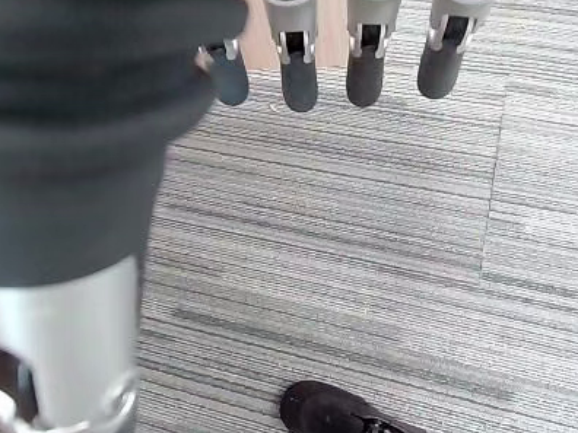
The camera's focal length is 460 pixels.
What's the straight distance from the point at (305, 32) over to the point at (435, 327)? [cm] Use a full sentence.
distance from the point at (305, 32) to the point at (435, 327) is roughly 43.4 cm
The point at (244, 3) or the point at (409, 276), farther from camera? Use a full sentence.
Between the point at (244, 3) and the point at (409, 276), the object deeper in the scene is the point at (409, 276).
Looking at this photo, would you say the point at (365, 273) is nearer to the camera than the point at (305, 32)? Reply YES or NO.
NO
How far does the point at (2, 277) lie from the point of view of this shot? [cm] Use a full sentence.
The z-distance from the camera to the point at (2, 277) is 6.0 cm.
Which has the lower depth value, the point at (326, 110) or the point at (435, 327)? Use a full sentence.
Of the point at (326, 110) and the point at (435, 327), nearest the camera position is the point at (435, 327).
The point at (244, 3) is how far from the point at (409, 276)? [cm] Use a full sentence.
A straight line from the point at (409, 276) to the point at (244, 3) would be 50.5 cm long.
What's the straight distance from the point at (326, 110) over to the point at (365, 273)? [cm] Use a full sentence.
As the crow flies, the point at (326, 110) to the point at (365, 273) is 23.3 cm.
